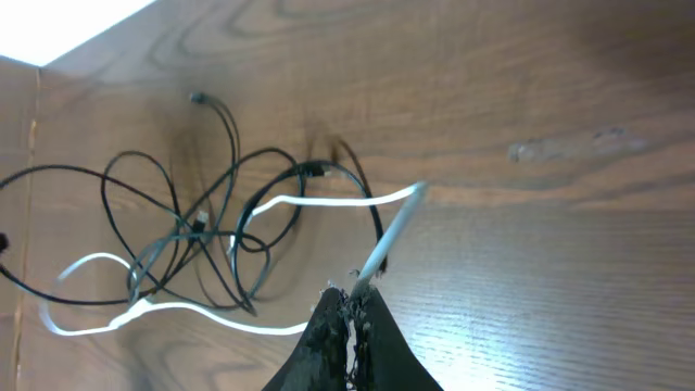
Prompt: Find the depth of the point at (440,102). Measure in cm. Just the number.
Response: 30.7

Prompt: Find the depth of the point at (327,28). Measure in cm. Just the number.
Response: 37.9

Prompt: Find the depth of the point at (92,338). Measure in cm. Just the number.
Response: 63.4

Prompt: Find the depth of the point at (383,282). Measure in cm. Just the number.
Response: 32.8

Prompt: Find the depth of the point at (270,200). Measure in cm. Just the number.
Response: 41.1

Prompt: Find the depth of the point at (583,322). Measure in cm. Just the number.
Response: 24.4

